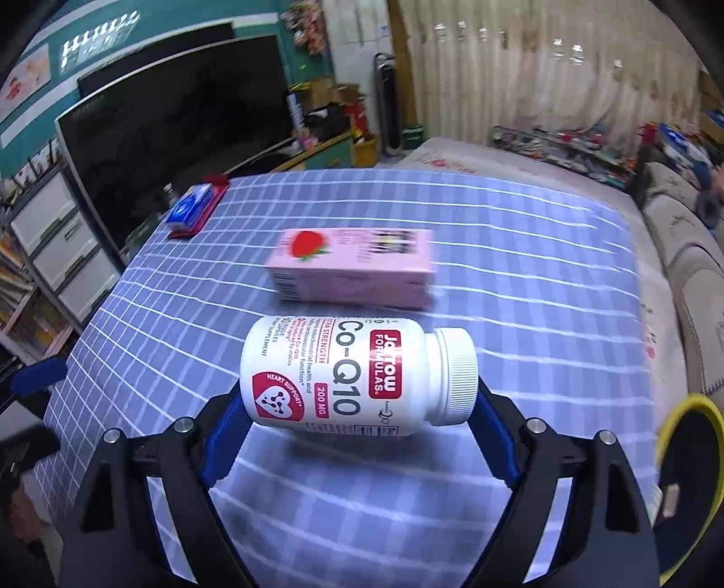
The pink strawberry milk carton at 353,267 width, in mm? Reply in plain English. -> Roughly 57 mm.
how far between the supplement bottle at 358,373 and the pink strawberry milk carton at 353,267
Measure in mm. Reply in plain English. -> Best guess: 105 mm.
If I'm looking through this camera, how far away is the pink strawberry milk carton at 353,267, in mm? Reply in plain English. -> It's 182 mm away.
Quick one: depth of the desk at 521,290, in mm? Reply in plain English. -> 195 mm.
